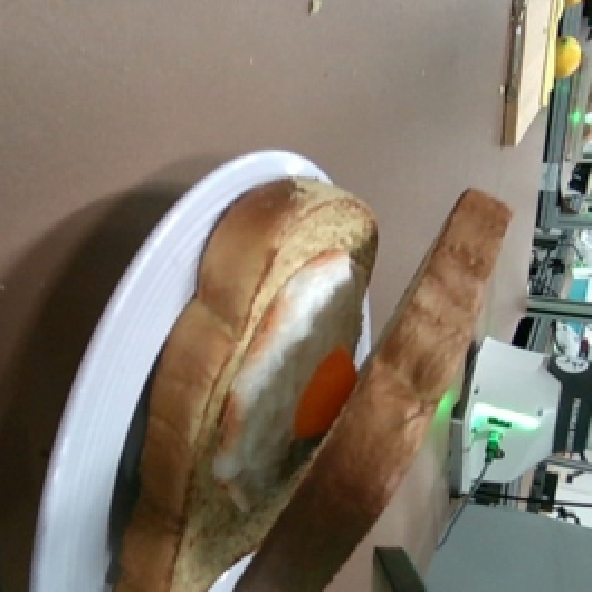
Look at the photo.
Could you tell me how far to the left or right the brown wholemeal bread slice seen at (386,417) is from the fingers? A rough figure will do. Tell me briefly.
Close to 0.05 metres right.
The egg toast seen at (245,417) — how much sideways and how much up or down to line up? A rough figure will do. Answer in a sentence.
The move is 0.02 metres right and 0.04 metres up.
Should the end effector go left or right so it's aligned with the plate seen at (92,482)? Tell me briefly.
Going by the photo, left.
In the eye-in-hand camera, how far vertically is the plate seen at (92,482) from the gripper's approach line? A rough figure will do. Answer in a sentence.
Moving 0.03 metres up aligns it.
